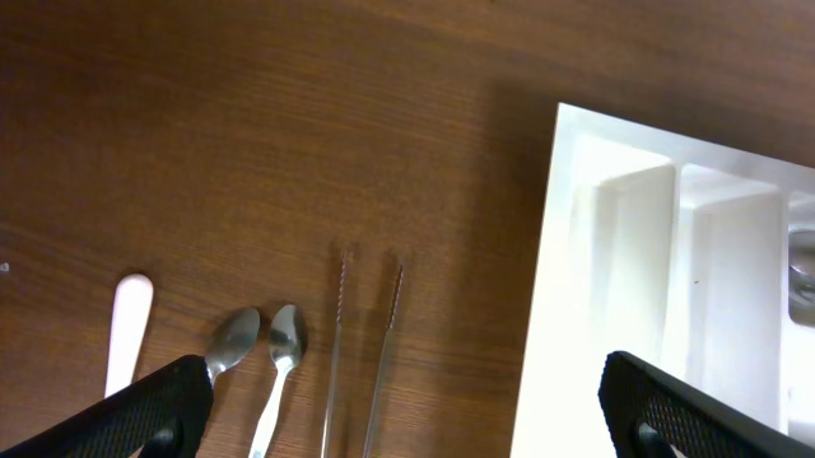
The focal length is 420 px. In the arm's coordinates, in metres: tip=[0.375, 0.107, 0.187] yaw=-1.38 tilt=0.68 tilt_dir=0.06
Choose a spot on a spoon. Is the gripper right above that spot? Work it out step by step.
Spoon: pixel (287, 335)
Going straight down, the gripper lands at: (376, 339)
Error right in the picture ≈ -0.061 m
Error up in the picture ≈ 0.003 m
Picture right, in the arm's axes = (cos(yaw), sin(yaw)) = (cos(-1.38), sin(-1.38)) = (0.190, -0.982)
Picture up, in the arm's axes = (-sin(yaw), cos(yaw)) = (0.982, 0.190)
Move = error right · picture right + error up · picture up = -0.061 · (0.190, -0.982) + 0.003 · (0.982, 0.190) = (-0.009, 0.060) m
New position = tip + move = (0.375, 0.107) + (-0.009, 0.060) = (0.366, 0.167) m
Distance to move = √((-0.009)² + 0.060²) = 0.061 m
Lined up (within 0.02 m)? 0.061 ≥ 0.02, so no
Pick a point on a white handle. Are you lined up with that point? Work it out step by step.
White handle: pixel (134, 290)
Going straight down, the gripper lands at: (376, 339)
Error right in the picture ≈ -0.161 m
Error up in the picture ≈ 0.030 m
Picture right, in the arm's axes = (cos(yaw), sin(yaw)) = (cos(-1.38), sin(-1.38)) = (0.190, -0.982)
Picture up, in the arm's axes = (-sin(yaw), cos(yaw)) = (0.982, 0.190)
Move = error right · picture right + error up · picture up = -0.161 · (0.190, -0.982) + 0.030 · (0.982, 0.190) = (-0.001, 0.164) m
New position = tip + move = (0.375, 0.107) + (-0.001, 0.164) = (0.374, 0.271) m
Distance to move = √((-0.001)² + 0.164²) = 0.164 m
Lined up (within 0.02 m)? 0.164 ≥ 0.02, so no
